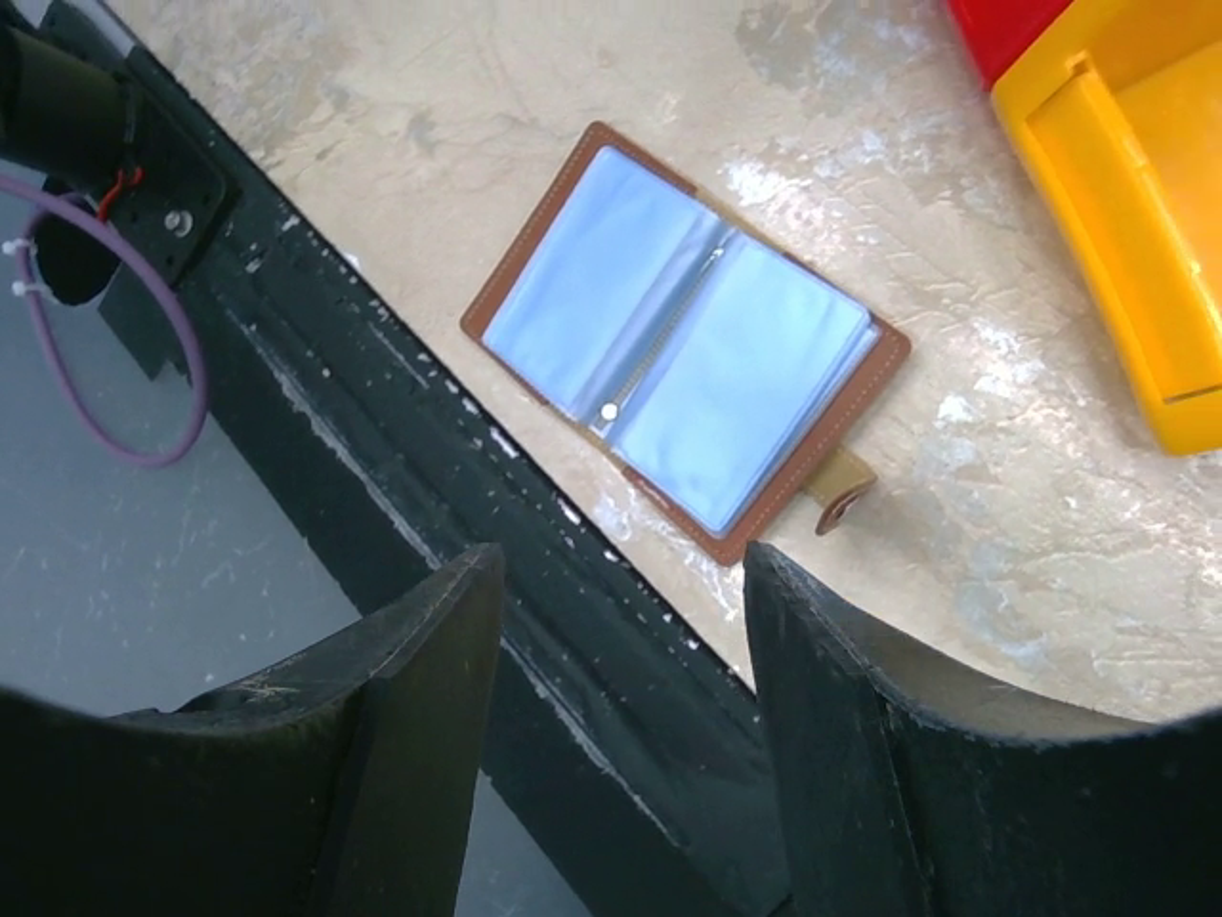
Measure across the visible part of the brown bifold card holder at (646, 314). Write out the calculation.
Actual size ~ 9.9 cm
Edge pixels: (617, 463), (774, 244)
Size in the image = sqrt((774 - 617)**2 + (463 - 244)**2) = 269 px
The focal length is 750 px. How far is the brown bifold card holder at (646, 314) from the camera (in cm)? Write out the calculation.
Depth = focal length * actual size / size in the image = 750 * 9.9 / 269 = 27.6 cm
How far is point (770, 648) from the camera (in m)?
0.122
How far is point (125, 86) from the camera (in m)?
0.397
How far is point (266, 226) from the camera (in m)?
0.377
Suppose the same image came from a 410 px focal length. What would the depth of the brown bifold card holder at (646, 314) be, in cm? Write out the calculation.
Depth = focal length * actual size / size in the image = 410 * 9.9 / 269 = 15.1 cm
